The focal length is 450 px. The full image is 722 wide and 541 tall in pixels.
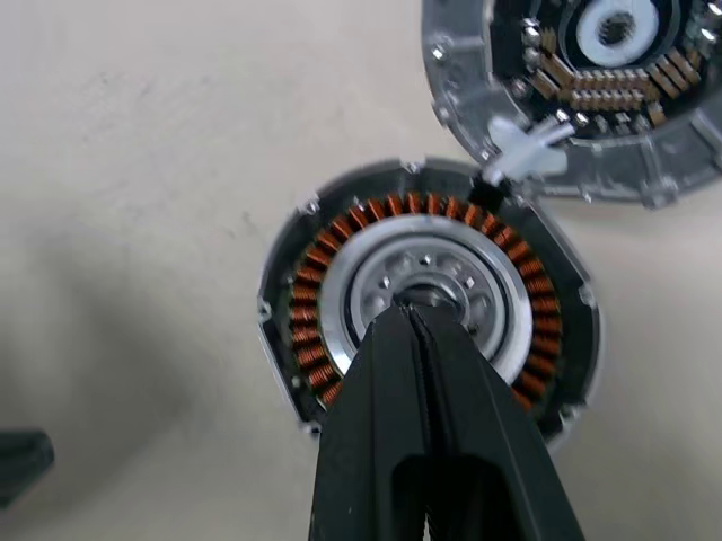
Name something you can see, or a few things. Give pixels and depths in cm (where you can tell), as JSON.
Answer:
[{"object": "lid", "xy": [587, 79], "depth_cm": 10.9}, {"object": "motor housing", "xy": [423, 298]}]

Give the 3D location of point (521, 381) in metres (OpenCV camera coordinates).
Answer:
(0.044, 0.029, 0.117)

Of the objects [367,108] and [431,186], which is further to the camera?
[367,108]

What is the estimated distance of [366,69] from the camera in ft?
0.612

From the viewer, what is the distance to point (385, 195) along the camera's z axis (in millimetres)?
141

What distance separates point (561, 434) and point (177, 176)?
149 mm

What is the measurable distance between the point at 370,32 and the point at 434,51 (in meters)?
0.094

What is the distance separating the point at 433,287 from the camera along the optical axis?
125 millimetres

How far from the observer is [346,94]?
0.593 feet

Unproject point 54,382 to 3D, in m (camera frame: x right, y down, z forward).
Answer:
(-0.091, 0.033, 0.134)

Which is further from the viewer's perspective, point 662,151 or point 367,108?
point 367,108

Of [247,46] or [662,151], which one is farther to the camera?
[247,46]

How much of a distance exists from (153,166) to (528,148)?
13.0 cm

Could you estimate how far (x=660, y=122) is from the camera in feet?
0.354

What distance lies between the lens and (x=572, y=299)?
0.404ft

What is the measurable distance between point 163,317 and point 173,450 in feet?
0.134

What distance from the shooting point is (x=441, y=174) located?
0.449 ft

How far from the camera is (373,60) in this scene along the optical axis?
189 millimetres
